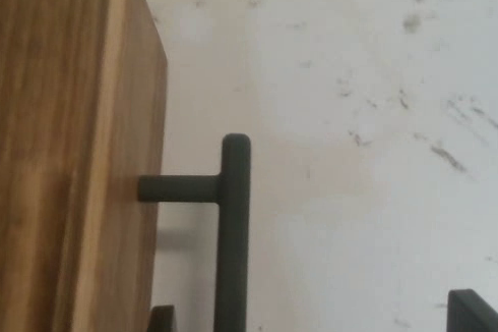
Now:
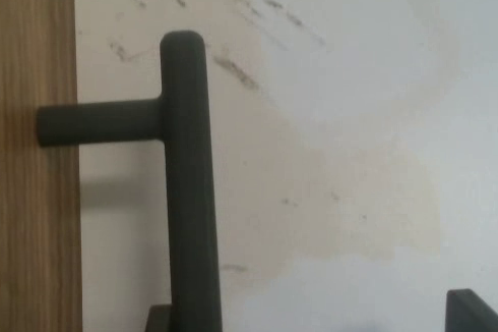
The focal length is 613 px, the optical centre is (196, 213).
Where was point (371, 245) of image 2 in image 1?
out of view
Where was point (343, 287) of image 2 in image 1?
out of view
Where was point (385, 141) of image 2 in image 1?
out of view
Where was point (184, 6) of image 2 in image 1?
[408, 109]
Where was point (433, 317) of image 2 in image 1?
out of view
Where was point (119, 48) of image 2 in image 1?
[356, 136]
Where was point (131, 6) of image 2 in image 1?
[366, 106]
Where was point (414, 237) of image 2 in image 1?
out of view
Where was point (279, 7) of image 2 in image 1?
[483, 114]
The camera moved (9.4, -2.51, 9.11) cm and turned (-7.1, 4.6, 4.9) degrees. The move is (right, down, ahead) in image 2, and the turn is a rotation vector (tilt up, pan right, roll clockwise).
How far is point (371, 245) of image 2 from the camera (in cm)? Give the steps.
Same point in image 1: out of view, so can't triangulate
Depth ≈ 25.0 cm
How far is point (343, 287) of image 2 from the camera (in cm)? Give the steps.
Same point in image 1: out of view, so can't triangulate
Depth ≈ 24.8 cm
